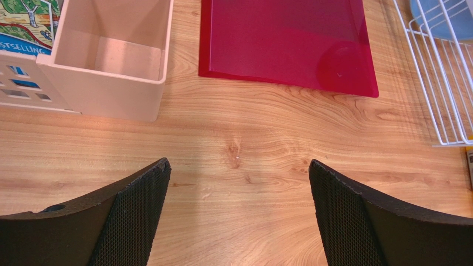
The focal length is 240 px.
Fingertips to the peach box at pixel (111,61), what's the distance?
a. 10.9 cm b. 17.5 cm
b
